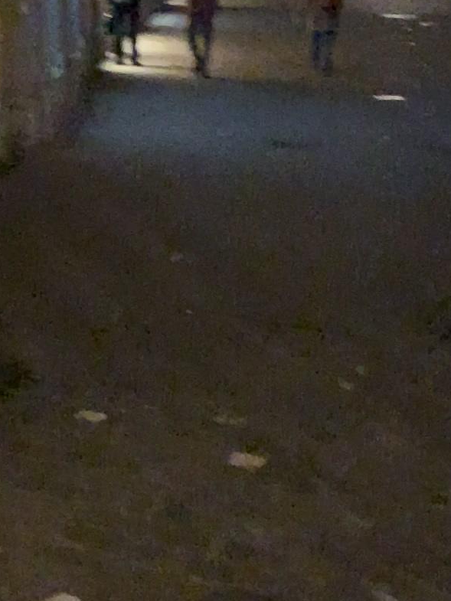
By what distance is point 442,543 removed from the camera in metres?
3.05

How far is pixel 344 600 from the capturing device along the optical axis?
272cm

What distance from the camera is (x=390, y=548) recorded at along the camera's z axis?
301 cm

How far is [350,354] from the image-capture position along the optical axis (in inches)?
188

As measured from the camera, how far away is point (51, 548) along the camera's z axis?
2948 mm

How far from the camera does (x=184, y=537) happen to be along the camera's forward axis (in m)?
3.04
